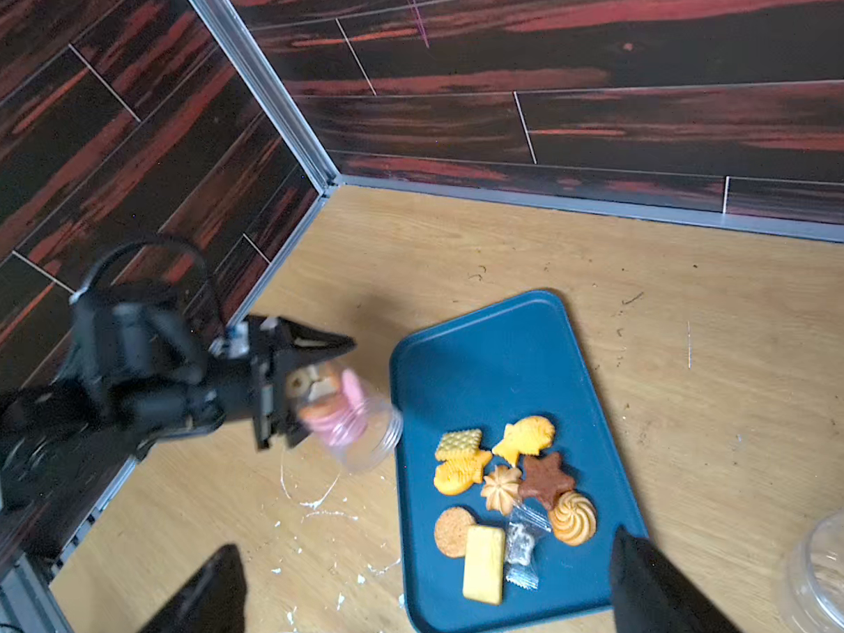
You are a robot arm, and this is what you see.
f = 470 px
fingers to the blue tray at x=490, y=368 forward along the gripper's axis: 38.6 centimeters.
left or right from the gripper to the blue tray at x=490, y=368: Right.
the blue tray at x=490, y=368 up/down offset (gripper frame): Down: 21.8 centimeters.
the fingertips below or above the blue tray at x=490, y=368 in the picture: Below.
